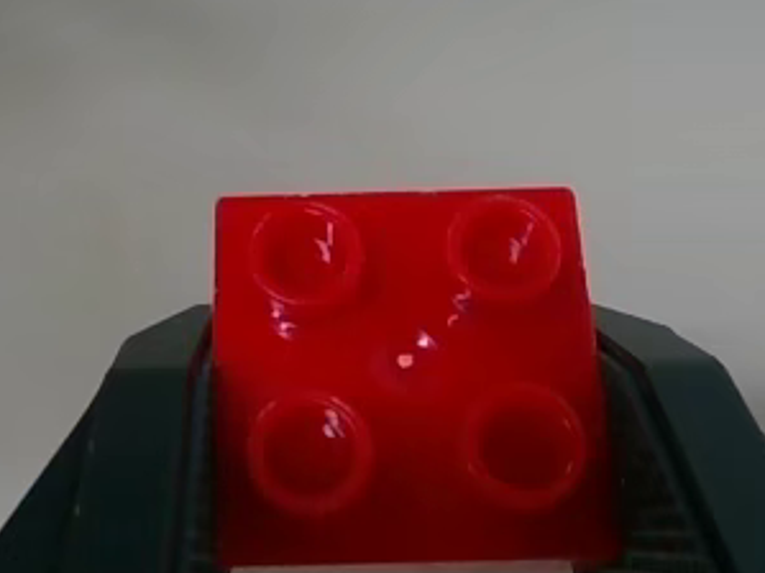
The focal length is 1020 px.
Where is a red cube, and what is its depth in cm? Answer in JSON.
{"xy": [408, 390], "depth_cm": 7.9}
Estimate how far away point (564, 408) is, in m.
0.076
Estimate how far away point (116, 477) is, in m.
0.067
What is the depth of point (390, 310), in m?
0.081
